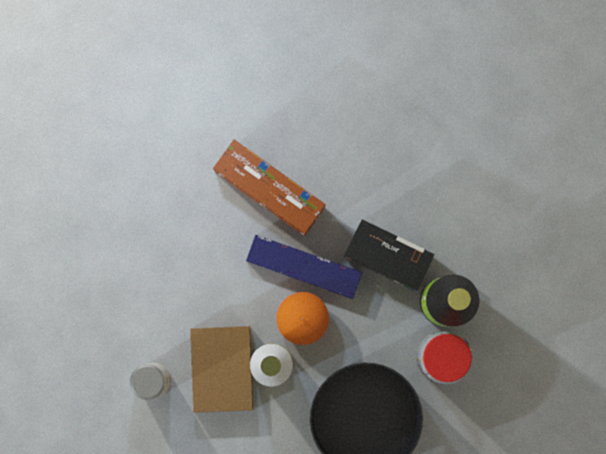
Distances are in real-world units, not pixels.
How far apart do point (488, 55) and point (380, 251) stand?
0.362m

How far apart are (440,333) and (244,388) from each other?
0.318 meters

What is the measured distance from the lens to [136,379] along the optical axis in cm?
294.3

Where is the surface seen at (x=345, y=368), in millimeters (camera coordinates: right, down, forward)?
(63, 212, 2983)

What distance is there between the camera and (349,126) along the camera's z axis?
309.7cm

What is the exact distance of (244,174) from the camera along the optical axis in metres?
2.999

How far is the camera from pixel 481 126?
309.7cm

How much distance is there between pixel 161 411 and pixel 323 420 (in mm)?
250

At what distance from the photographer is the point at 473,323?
3081 mm

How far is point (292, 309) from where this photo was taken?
9.881 ft

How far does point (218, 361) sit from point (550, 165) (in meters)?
0.599

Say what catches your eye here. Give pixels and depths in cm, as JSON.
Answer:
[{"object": "jar", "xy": [444, 357], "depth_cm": 293.5}, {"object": "can", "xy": [150, 381], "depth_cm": 294.3}]

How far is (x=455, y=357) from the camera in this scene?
2.935m

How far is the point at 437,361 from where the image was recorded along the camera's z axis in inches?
115.54

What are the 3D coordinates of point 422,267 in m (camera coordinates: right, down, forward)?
(0.181, 0.061, 3.009)
